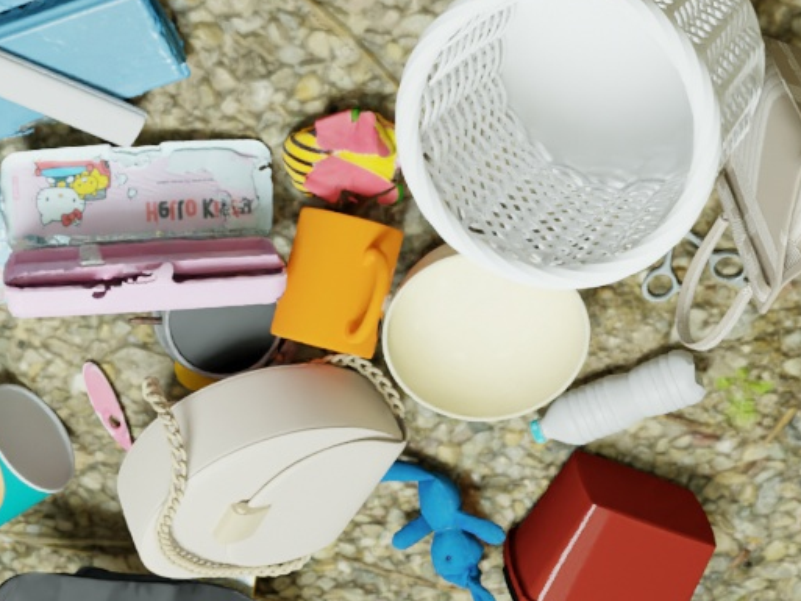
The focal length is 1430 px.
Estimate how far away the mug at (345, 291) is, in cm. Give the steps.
Opposite edges: (354, 216), (321, 349)
Physical span: about 10.0 cm
Apparent span = sqrt((354 - 321)^2 + (349 - 216)^2) = 137 px
Depth = focal length * physical span / apparent span = 1430 * 10.0 / 137 = 104.4 cm
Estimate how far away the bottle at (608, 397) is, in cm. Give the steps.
Opposite edges: (532, 433), (696, 372)
Physical span: about 13.9 cm
Apparent span = sqrt((696 - 532)^2 + (433 - 372)^2) = 175 px
Depth = focal length * physical span / apparent span = 1430 * 13.9 / 175 = 113.6 cm
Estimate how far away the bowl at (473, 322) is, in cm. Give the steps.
Opposite edges: (387, 309), (578, 376)
Physical span: about 15.3 cm
Apparent span = sqrt((578 - 387)^2 + (376 - 309)^2) = 202 px
Depth = focal length * physical span / apparent span = 1430 * 15.3 / 202 = 108.3 cm
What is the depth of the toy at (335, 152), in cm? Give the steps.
Opposite edges: (284, 157), (396, 157)
Physical span: about 8.2 cm
Apparent span = 396 - 284 = 112 px
Depth = focal length * physical span / apparent span = 1430 * 8.2 / 112 = 104.7 cm
